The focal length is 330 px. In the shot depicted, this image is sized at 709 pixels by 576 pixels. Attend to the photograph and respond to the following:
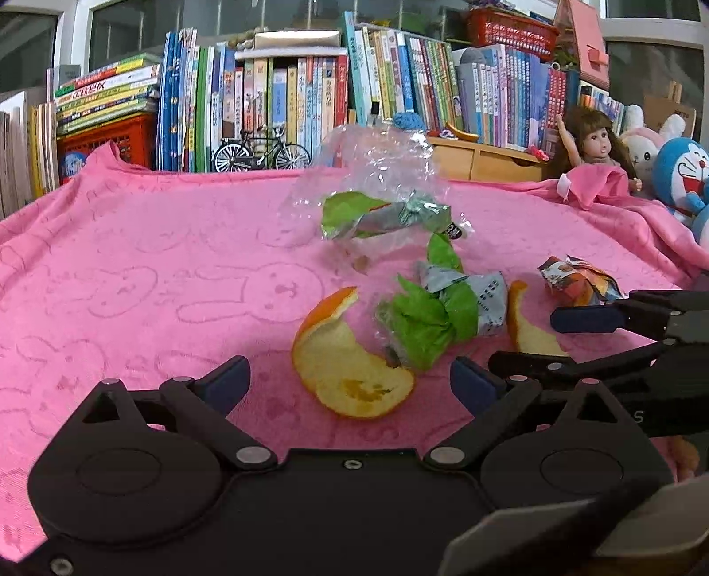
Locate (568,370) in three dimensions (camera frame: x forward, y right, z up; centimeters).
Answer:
(12.2, 9.8, -4.1)

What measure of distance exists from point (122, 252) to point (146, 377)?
0.605ft

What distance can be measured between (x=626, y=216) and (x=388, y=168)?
17.60 inches

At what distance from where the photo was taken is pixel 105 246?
0.279 metres

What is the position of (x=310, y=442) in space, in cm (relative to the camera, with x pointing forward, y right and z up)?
(13.4, -1.9, -7.3)

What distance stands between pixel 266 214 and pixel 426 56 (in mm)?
481

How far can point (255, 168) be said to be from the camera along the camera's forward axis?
0.553 meters

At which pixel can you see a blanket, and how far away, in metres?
[132,275], 0.238 metres

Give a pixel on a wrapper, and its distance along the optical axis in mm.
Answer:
[438,310], 172 mm

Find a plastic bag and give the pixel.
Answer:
(377, 177)

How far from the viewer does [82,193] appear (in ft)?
1.216

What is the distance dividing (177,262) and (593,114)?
0.732 metres

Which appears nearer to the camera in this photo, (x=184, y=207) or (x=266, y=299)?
(x=266, y=299)

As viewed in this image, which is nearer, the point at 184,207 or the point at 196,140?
the point at 184,207

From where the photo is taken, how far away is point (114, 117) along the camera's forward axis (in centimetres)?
42.1

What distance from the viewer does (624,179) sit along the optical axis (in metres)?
0.445

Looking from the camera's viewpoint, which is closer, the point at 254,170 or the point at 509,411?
the point at 509,411

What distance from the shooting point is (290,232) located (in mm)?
325

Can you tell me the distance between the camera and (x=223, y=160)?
535 millimetres

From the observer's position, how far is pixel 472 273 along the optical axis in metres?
0.279
